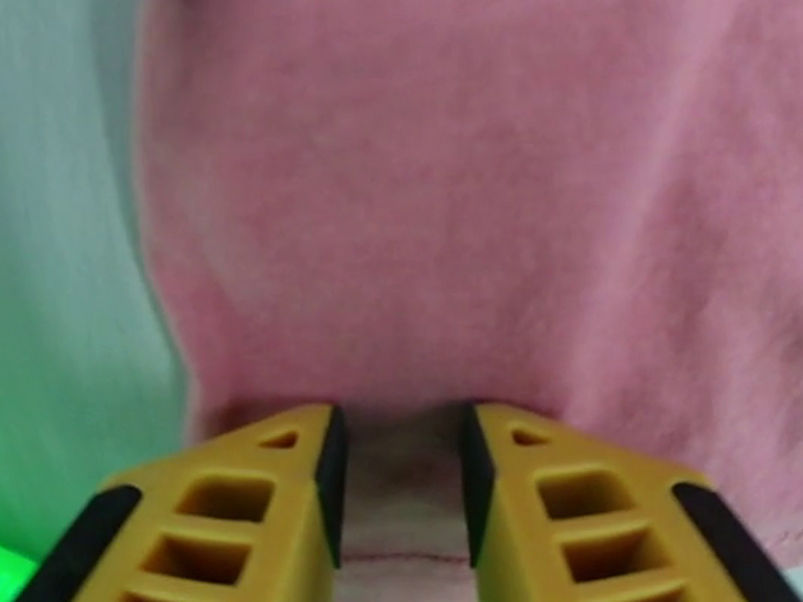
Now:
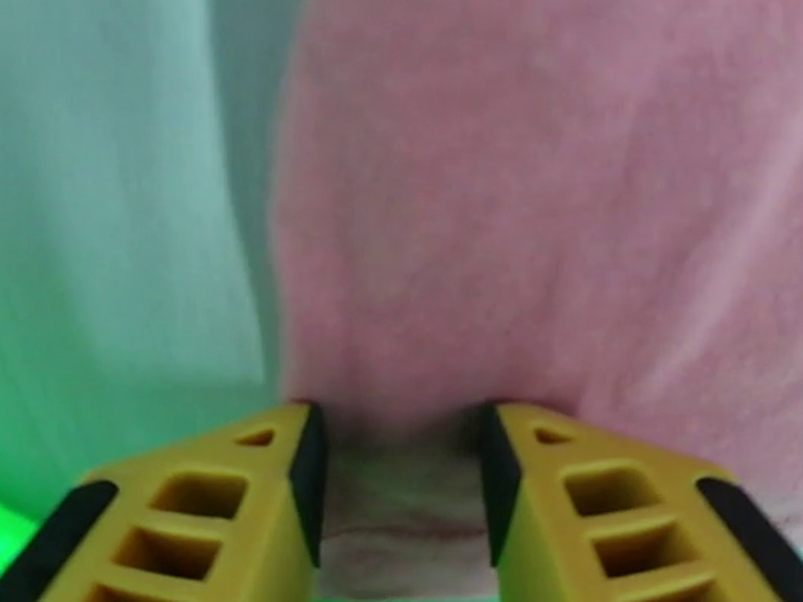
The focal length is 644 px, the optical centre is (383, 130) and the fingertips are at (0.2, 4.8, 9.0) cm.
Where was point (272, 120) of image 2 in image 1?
[129, 177]
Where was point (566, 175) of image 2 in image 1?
[387, 231]
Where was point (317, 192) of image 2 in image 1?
[172, 237]
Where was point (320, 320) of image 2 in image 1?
[209, 340]
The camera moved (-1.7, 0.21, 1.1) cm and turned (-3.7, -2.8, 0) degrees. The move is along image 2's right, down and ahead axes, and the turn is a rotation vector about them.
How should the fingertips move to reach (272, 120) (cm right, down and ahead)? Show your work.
In image 1: (129, 177)
Lens distortion: too large to triangulate
Estimated depth ≈ 7.5 cm
Right of the camera = (x − centre x) × depth / focal length = (272 − 383) × 7.5 / 644 = -1.3 cm
Down from the camera = (y − centre y) × depth / focal length = (120 − 130) × 7.5 / 644 = -0.1 cm
From the fingertips = (right, down, depth) − fingertips = (-1.3, -0.1, 7.5) − (0.2, 4.8, 9.0) = (-1.5, -4.9, -1.5) cm
Is that point where the fingertips would close? no
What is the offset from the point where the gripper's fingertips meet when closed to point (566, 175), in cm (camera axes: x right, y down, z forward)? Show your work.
In image 1: (387, 231)
Lens distortion: small
With the camera's turn undone = (387, 231) rotated by (3.7, 2.8, 0) degrees = (418, 189)
Parallax in x = 418 − 566 = -148 px
Pixels from centre = 418 − 383 = 35 px
Depth = (focal length × move right − pixels from centre × move ahead) / parallax = (644 × (-1.7) − 35 × 1.1) / (-148) = (-1094.8 − 38.5) / (-148) = -1133.3 / (-148) = 7.7 cm
Right of the camera = (x − centre x) × depth / focal length = (566 − 383) × 7.7 / 644 = 2.2 cm
Down from the camera = (y − centre y) × depth / focal length = (175 − 130) × 7.7 / 644 = 0.5 cm
From the fingertips = (right, down, depth) − fingertips = (2.2, 0.5, 7.7) − (0.2, 4.8, 9.0) = (2.0, -4.3, -1.3) cm
Is that point where the fingertips would close? no
